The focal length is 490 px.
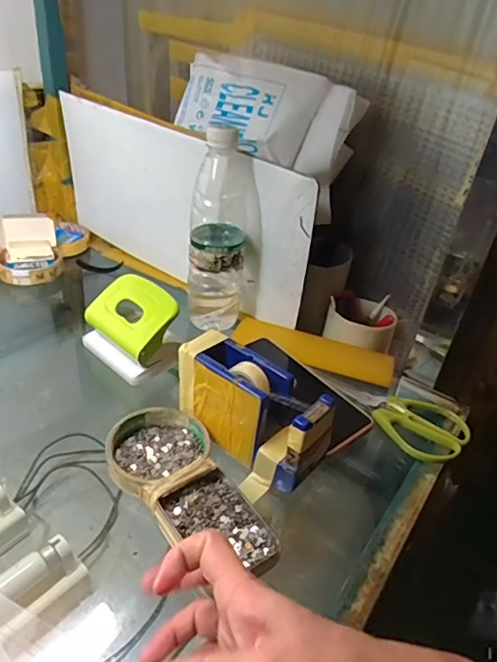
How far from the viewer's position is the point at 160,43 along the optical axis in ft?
2.553

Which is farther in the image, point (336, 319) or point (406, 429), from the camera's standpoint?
point (336, 319)

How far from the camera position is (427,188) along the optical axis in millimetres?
550

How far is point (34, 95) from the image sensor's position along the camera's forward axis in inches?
27.69

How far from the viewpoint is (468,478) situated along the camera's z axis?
1.484m

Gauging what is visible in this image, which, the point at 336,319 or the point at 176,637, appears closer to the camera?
the point at 176,637

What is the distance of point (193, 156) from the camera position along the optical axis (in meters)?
0.551

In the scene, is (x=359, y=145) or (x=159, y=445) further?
(x=359, y=145)

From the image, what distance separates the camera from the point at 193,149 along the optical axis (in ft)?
1.791

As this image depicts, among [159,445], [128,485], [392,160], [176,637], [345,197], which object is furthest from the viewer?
[345,197]

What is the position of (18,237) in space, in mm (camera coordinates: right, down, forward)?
(-319, -129, 680)

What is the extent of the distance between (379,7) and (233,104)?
0.613 ft

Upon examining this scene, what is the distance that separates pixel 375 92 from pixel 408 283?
226 mm

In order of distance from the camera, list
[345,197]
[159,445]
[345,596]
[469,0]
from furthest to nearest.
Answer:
[345,197], [469,0], [159,445], [345,596]

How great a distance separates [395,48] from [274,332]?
33.9 cm

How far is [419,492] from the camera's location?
1.393 feet

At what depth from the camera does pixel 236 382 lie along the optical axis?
1.284 feet

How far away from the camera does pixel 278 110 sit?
0.545 meters

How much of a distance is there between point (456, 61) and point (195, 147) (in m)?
0.284

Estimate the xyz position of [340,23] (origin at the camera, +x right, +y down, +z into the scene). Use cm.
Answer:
(11.0, -36.8, 58.6)

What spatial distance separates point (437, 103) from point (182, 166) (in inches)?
11.25

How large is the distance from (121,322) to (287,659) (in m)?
0.366

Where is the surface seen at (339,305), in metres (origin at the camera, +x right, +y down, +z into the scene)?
(0.110, -0.031, 0.596)
